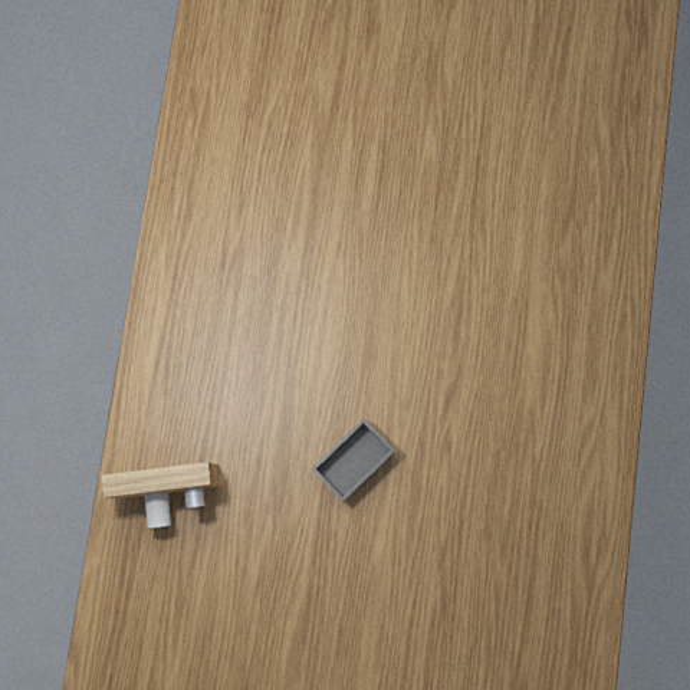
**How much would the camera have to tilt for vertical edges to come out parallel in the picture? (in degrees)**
81°

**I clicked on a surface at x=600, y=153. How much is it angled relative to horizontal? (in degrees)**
0°

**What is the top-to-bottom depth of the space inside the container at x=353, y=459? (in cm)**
2 centimetres

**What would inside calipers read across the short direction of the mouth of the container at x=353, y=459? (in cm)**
4 centimetres

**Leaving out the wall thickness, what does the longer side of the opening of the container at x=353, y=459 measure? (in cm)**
7 centimetres

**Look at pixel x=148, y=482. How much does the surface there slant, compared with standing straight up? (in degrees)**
90°

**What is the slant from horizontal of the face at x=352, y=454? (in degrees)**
0°

